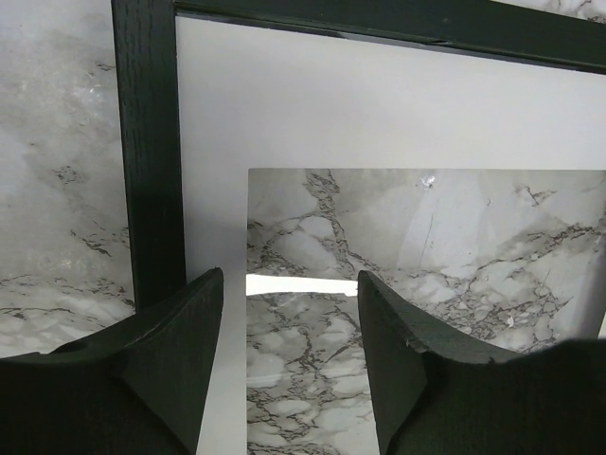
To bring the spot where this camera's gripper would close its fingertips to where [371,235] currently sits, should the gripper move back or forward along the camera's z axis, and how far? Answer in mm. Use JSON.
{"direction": "forward", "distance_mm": 44}

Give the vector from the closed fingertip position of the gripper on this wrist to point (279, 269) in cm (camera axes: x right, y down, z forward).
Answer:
(-0.6, -0.1, 3.2)

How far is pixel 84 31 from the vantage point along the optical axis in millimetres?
129

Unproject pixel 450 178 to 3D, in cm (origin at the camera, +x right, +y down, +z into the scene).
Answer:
(7.8, -2.9, 20.0)

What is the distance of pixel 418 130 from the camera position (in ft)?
0.551

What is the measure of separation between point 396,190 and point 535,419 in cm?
15.8

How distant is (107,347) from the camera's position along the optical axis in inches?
2.89

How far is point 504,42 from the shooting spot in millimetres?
161

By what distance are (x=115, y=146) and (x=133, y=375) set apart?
0.102 metres

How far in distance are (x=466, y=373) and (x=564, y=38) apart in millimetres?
192

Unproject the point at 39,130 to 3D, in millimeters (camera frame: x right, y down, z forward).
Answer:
(-96, -37, 132)

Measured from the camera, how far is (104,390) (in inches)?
2.42

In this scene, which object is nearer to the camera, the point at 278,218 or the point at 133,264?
the point at 133,264

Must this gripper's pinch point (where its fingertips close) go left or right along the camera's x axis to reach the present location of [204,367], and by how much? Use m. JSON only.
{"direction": "left", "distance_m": 0.026}

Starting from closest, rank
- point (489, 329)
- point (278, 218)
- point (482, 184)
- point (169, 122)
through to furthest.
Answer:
point (169, 122)
point (278, 218)
point (482, 184)
point (489, 329)

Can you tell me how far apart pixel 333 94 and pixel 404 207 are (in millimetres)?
75

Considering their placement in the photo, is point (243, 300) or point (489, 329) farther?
point (489, 329)

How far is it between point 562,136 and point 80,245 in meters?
0.244

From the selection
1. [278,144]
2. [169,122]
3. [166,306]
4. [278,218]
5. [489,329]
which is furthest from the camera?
[489,329]

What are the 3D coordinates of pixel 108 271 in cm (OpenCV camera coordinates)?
(-8.3, 1.6, 15.4)

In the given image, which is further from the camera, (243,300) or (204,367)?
(243,300)

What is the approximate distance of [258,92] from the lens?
139 millimetres

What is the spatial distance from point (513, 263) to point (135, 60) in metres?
0.234

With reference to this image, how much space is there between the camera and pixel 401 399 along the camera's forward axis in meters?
0.079

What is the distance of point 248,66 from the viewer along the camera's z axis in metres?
0.134

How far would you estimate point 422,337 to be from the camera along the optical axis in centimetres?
8.1

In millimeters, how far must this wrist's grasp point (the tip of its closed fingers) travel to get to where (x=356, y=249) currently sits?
55
